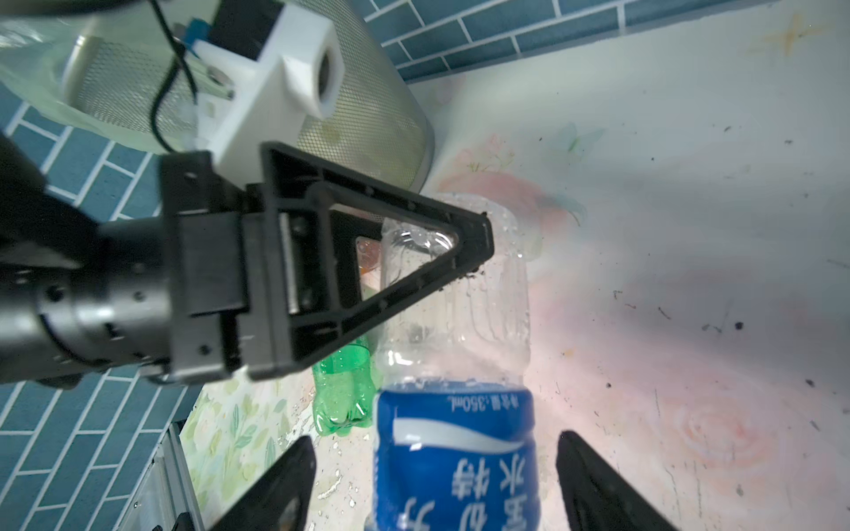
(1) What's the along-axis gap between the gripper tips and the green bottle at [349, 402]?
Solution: 14.7 centimetres
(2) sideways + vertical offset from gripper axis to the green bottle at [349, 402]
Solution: 7.7 centimetres left, 14.4 centimetres down
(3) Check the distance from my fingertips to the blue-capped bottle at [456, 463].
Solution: 0.9 centimetres
